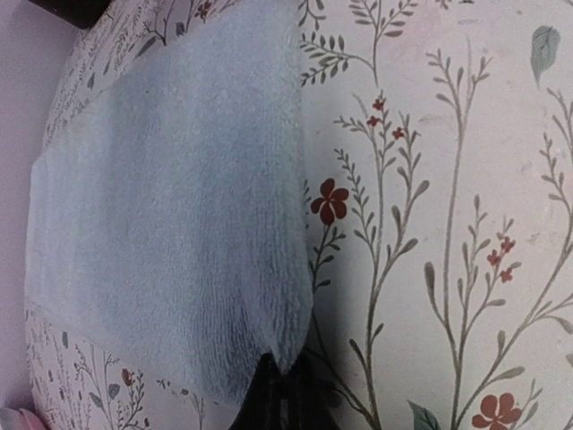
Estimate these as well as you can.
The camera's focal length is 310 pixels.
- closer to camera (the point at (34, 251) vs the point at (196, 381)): The point at (196, 381)
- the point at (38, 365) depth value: 26.5 centimetres
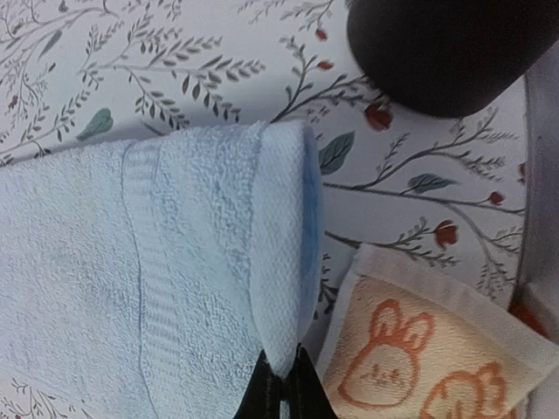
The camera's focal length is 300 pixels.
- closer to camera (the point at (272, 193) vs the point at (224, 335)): The point at (272, 193)
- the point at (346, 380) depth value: 13.4 centimetres
